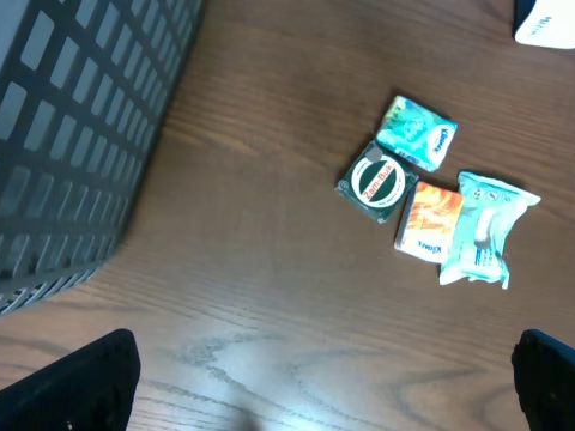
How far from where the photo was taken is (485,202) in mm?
385

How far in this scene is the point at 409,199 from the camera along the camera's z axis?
15.58 inches

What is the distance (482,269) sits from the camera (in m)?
0.39

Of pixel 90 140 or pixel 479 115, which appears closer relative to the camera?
pixel 90 140

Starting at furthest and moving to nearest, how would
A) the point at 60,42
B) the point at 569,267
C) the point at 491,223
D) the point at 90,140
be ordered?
the point at 569,267 > the point at 491,223 > the point at 90,140 > the point at 60,42

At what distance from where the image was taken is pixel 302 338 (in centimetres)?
40.8

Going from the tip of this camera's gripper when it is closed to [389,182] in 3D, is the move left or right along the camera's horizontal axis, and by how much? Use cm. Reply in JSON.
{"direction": "right", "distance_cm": 9.8}

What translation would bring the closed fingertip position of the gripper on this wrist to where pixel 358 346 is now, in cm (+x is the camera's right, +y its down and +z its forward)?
(6.8, 10.5, 31.1)

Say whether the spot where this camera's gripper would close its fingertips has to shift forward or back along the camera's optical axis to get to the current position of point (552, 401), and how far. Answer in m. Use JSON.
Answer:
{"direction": "back", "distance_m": 0.019}

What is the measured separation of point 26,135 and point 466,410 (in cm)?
45.0

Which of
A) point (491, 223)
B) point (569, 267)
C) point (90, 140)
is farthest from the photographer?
point (569, 267)

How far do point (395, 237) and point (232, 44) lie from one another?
0.28m

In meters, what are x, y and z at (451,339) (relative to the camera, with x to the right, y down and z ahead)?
(0.177, 0.134, 0.405)

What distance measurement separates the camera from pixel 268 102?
0.43m

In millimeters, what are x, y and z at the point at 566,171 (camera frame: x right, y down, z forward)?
(322, -51, 419)

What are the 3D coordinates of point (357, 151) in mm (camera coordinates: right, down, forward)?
(78, -71, 423)

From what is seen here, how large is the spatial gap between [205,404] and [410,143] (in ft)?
1.11

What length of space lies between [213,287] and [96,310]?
0.12 metres

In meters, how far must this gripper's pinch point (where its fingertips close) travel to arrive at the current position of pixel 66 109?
0.21

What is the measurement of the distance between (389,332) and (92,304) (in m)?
0.31

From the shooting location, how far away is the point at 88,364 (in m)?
0.08

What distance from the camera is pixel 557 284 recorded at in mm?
408

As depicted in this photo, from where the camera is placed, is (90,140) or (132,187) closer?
(90,140)

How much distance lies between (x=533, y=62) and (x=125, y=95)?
440mm

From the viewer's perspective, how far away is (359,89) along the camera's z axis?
430 mm

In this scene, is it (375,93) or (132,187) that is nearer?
(132,187)

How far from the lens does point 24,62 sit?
0.18m
